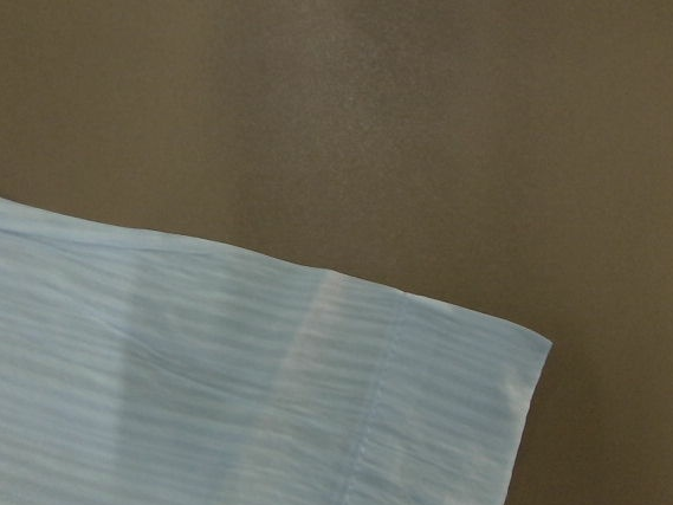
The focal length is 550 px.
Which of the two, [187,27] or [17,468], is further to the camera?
[187,27]

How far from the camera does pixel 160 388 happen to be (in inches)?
6.95

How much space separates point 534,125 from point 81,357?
17.6 cm

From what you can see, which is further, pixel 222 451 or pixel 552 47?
pixel 552 47

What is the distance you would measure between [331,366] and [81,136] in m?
0.118

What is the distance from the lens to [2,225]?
18.2cm

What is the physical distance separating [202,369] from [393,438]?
0.217 ft

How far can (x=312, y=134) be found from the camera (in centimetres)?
19.6

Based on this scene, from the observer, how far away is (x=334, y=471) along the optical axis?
0.176 meters

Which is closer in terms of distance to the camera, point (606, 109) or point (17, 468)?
point (17, 468)

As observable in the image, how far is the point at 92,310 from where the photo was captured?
179 mm

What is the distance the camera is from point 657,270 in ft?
0.636

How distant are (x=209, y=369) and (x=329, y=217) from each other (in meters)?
0.065

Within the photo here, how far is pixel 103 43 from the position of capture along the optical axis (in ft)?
0.647

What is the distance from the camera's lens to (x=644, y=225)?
19.7 cm

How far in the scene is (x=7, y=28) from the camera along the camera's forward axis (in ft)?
0.644

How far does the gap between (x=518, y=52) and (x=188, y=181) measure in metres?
0.131

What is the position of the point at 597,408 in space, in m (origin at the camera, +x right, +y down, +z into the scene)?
(0.089, 0.053, 0.184)

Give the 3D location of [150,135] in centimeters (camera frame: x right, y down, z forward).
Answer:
(-6.5, -4.1, 19.3)

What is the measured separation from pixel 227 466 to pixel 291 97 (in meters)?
0.127

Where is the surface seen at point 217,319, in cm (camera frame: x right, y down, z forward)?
(-4.0, 2.2, 18.1)
